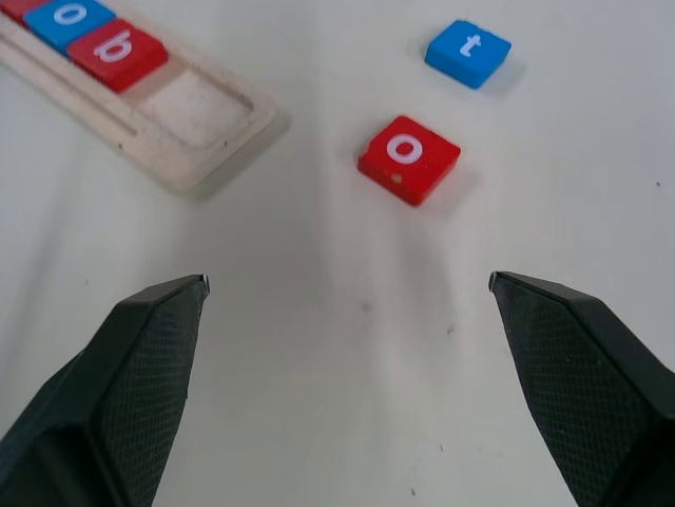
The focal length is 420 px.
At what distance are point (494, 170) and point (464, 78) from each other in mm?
51

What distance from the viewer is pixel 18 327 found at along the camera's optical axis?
151mm

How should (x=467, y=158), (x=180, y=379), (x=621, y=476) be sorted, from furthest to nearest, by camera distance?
1. (x=467, y=158)
2. (x=180, y=379)
3. (x=621, y=476)

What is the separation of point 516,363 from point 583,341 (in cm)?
2.8

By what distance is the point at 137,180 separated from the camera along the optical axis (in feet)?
0.60

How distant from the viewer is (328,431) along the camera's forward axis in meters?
0.13

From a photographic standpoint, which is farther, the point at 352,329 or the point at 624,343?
the point at 352,329

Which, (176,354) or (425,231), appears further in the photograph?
(425,231)

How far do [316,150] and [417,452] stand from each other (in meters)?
0.13

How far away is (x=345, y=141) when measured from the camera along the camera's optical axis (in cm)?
19.1

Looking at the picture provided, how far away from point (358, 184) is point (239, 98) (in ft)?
0.24

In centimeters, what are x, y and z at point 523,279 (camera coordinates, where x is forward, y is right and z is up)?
(9.4, 4.3, -0.6)

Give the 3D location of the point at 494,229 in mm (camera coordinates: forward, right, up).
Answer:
(167, 65, 9)

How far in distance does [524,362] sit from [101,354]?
0.269 ft

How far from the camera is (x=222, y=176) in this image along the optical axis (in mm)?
181

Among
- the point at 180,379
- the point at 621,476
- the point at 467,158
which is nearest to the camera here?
the point at 621,476

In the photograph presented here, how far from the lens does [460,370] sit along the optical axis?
0.14 metres

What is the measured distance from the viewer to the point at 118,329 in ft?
0.22

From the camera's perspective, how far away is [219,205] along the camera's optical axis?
6.88 inches

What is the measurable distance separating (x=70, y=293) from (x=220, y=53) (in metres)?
0.14

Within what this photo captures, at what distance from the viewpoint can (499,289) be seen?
4.03 inches

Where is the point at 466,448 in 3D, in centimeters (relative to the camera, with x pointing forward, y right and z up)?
(12.9, 4.2, -6.1)

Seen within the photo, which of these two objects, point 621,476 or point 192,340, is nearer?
point 621,476
